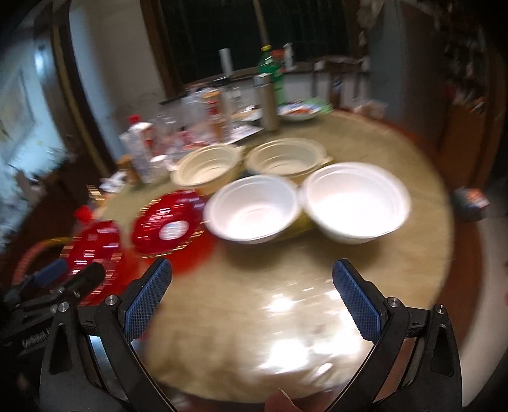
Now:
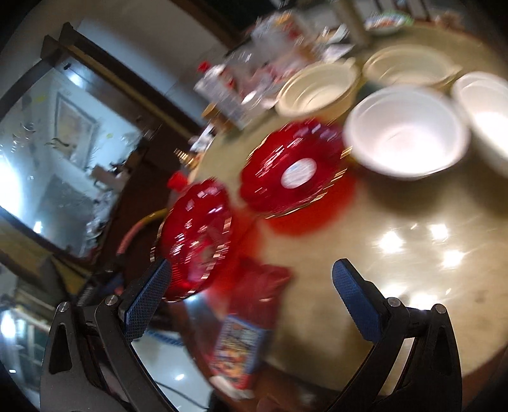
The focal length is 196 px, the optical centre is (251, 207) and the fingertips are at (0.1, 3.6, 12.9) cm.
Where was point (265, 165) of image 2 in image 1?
[150, 219]
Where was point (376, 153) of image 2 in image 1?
[227, 224]
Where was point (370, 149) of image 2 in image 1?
[222, 221]
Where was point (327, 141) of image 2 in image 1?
[199, 210]
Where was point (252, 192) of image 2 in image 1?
[137, 238]
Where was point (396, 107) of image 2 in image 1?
[259, 190]
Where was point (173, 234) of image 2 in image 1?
[74, 258]
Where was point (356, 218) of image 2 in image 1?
[210, 269]
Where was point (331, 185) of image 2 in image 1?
[190, 241]
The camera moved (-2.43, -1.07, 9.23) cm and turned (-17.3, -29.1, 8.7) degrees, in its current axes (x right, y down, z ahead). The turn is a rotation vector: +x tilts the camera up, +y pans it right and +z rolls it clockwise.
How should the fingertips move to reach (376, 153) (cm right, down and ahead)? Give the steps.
Match in image 1: (227, 224)
Lens distortion: too large to triangulate
Estimated depth ≈ 17.3 cm
Right of the camera ≈ 13.3 cm
Down from the camera ≈ -5.8 cm
Offset = (right, down, depth) − fingertips = (13.3, -5.8, 17.3) − (0.1, 3.6, 12.9) = (13.2, -9.4, 4.4) cm
Between the fingers? no
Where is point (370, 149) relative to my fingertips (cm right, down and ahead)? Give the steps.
Match in image 1: (222, 221)
Lens distortion: too large to triangulate
Estimated depth ≈ 16.9 cm
Right of the camera ≈ 12.3 cm
Down from the camera ≈ -5.9 cm
Offset = (right, down, depth) − fingertips = (12.3, -5.9, 16.9) − (0.1, 3.6, 12.9) = (12.2, -9.5, 4.0) cm
Between the fingers? no
